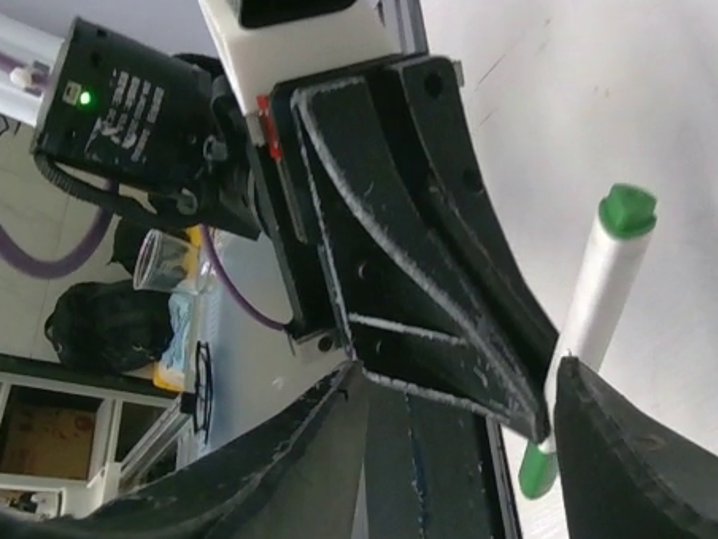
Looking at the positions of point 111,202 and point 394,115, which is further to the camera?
point 111,202

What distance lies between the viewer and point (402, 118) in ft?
0.723

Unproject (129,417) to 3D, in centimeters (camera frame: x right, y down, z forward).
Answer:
(-92.4, 60.8, 296.2)

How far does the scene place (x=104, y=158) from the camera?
274mm

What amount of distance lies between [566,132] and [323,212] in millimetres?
264

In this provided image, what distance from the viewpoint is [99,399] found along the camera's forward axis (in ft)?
9.676

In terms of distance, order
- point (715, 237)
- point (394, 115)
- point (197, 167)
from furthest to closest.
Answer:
point (715, 237) > point (197, 167) > point (394, 115)

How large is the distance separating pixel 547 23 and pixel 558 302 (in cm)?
21.7

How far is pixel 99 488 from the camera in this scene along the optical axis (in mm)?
1070

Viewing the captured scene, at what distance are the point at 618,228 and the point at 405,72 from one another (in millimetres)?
102

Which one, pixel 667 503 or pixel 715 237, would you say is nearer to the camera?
pixel 667 503

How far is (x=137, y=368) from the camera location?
9.298 feet

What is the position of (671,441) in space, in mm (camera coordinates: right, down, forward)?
(43, 24, 89)

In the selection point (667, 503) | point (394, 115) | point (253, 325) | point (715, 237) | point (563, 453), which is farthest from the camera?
point (253, 325)

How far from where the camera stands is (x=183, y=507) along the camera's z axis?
74mm

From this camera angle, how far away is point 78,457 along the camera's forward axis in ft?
9.391

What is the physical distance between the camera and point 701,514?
6.1 cm

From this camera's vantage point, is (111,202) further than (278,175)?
Yes

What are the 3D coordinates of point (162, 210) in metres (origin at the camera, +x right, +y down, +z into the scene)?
(-0.081, -0.024, 0.304)

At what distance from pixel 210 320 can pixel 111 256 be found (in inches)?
82.22

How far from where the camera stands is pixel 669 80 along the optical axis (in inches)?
14.44

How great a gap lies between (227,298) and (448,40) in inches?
18.89

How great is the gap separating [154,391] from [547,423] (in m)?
2.899
